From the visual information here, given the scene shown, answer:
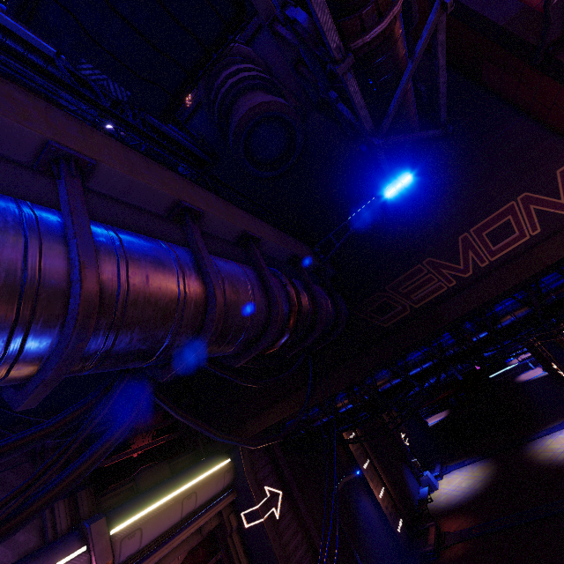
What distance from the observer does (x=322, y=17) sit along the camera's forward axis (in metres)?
4.45

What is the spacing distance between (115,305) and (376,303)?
746 cm

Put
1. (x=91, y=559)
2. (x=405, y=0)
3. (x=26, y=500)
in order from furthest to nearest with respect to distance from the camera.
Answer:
(x=91, y=559)
(x=405, y=0)
(x=26, y=500)

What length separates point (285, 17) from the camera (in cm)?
605

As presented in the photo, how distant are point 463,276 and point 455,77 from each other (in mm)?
6269

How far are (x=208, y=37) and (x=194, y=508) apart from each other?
1440 cm

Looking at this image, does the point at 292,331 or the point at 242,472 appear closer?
the point at 292,331

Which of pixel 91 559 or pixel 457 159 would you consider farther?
pixel 457 159

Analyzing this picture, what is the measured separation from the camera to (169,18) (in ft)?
24.4

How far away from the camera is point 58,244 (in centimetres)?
239

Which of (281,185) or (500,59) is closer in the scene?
(500,59)

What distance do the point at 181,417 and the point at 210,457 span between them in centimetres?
755

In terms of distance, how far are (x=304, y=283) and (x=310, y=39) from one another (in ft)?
17.5

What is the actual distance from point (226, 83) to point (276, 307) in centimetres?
962

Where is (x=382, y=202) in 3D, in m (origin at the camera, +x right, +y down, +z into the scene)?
(3.28, -2.59, 9.16)

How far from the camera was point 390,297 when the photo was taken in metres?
8.45

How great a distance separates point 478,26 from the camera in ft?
21.6

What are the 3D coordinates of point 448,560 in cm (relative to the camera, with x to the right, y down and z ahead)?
(816, 1366, 1385)

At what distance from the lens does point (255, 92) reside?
9977 millimetres

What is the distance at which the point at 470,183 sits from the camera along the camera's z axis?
310 inches

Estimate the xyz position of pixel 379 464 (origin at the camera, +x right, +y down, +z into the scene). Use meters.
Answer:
(6.68, 12.54, 19.34)

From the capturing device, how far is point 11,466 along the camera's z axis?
7211 millimetres

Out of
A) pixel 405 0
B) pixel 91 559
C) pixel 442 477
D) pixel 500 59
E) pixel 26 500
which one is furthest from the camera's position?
pixel 442 477
